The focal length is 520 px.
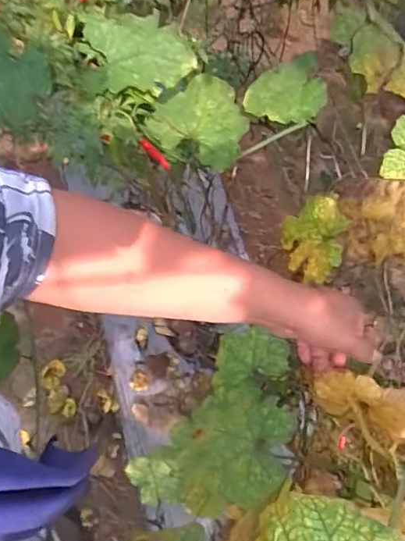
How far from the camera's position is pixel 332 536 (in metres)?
0.277

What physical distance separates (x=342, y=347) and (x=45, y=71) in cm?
37.1

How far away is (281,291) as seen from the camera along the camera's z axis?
0.446 metres

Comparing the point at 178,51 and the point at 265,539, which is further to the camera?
the point at 178,51

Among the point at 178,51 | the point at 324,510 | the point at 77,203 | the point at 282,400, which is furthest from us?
the point at 282,400

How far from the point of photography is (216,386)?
66.8 centimetres

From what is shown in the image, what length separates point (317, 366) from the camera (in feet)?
1.746

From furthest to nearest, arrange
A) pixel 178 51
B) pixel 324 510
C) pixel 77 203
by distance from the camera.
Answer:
pixel 178 51
pixel 77 203
pixel 324 510

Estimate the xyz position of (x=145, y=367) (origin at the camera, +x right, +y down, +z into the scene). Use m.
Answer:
(-0.146, 0.253, 1.326)

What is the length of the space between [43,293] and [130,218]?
87mm

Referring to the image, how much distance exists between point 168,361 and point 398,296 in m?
0.834

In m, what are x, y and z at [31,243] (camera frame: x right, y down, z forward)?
(-0.117, -0.017, 0.359)

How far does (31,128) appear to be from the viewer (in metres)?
0.479

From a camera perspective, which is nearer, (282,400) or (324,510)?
(324,510)

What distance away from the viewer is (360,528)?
0.282 metres

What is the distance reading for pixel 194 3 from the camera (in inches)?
34.47

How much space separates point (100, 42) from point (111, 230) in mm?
217

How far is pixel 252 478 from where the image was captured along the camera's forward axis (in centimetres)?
52.8

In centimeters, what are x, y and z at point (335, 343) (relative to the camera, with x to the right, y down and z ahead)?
(12.2, 6.9, 47.5)

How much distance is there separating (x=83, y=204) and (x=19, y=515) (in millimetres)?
216

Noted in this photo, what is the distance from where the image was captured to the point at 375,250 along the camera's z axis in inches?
14.50

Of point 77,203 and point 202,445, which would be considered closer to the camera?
point 77,203

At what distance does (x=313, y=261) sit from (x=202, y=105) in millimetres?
215
